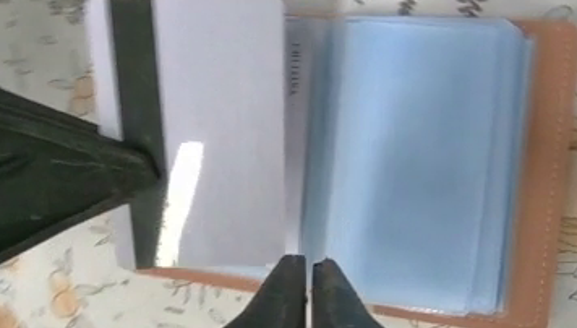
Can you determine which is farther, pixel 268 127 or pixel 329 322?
pixel 268 127

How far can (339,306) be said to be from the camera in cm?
11.1

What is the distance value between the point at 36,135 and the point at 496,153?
141mm

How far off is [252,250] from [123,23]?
0.254 ft

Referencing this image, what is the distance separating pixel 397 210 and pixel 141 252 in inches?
3.35

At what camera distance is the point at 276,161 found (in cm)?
21.4

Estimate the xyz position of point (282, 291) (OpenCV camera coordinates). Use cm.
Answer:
(-0.1, 2.2, 11.9)

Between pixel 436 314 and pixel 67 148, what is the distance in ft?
0.439

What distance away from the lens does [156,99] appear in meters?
0.208

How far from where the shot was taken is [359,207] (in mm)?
241

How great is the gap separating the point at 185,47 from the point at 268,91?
0.027 meters

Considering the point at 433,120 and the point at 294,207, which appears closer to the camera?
the point at 433,120

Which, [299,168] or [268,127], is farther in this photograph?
[299,168]

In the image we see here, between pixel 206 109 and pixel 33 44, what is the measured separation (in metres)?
0.130

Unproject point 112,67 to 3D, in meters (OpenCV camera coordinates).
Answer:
(-0.051, -0.028, 0.206)

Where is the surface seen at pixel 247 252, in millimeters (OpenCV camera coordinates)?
(-13, 28, 219)

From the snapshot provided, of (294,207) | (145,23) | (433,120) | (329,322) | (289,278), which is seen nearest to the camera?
(329,322)

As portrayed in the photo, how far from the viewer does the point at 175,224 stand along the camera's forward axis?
0.711 ft

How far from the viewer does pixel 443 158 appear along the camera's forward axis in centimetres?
23.1

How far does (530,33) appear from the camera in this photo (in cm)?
23.1

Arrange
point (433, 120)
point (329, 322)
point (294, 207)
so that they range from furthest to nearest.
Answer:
point (294, 207)
point (433, 120)
point (329, 322)

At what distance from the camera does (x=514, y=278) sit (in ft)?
0.746

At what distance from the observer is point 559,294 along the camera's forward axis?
0.231m
